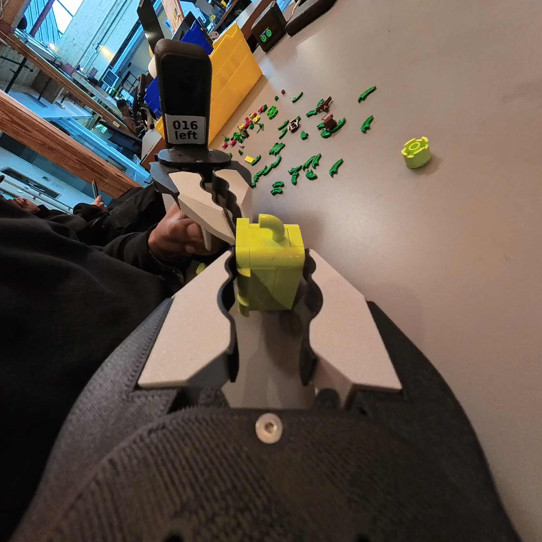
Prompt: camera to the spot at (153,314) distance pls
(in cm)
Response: 8.5 cm

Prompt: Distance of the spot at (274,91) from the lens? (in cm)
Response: 44.2 cm

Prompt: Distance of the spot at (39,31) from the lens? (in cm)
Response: 427.9 cm

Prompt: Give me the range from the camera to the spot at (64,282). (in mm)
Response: 228 mm

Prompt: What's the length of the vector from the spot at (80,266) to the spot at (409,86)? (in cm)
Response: 37.7 cm

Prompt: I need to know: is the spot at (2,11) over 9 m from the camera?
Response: no

